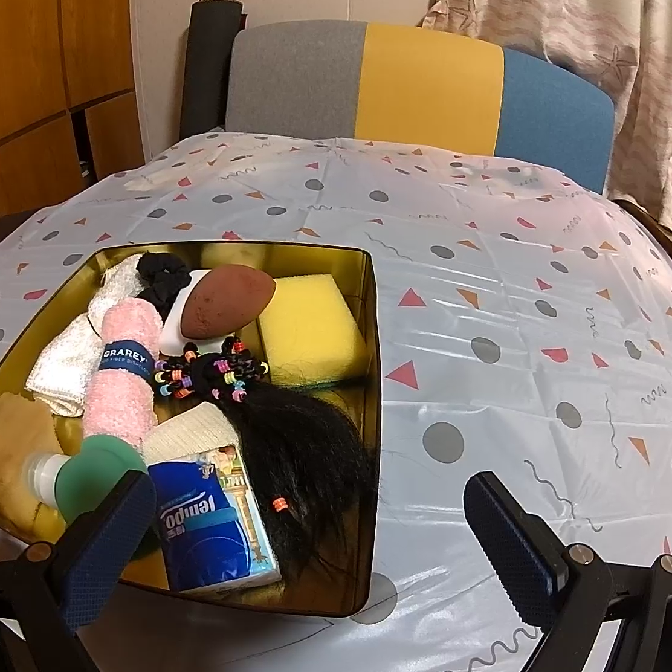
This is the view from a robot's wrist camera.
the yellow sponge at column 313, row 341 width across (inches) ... 3
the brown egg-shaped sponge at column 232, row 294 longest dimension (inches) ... 3
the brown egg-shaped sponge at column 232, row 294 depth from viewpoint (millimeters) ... 242
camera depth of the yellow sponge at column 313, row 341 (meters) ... 0.26
